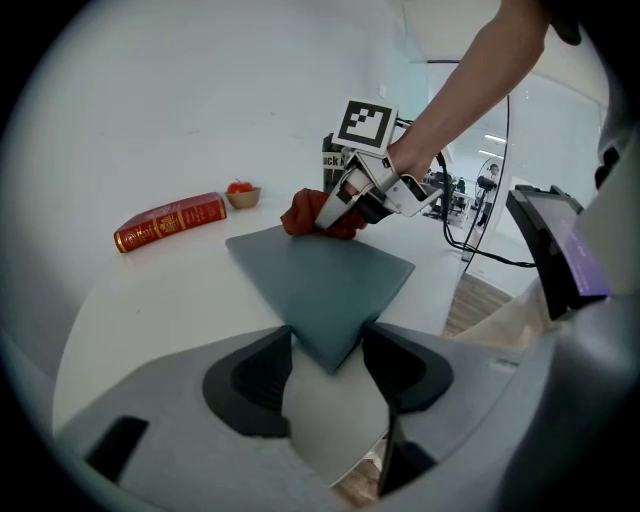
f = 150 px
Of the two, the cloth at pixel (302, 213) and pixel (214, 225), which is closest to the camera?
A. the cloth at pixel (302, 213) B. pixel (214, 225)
A

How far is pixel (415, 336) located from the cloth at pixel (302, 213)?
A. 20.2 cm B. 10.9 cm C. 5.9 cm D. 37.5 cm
A

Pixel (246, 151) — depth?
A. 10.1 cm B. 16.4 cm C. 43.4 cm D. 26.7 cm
C

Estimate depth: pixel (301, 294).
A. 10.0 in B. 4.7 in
B

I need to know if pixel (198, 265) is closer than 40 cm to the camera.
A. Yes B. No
A

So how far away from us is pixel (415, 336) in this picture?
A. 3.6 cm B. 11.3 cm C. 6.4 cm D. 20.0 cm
C

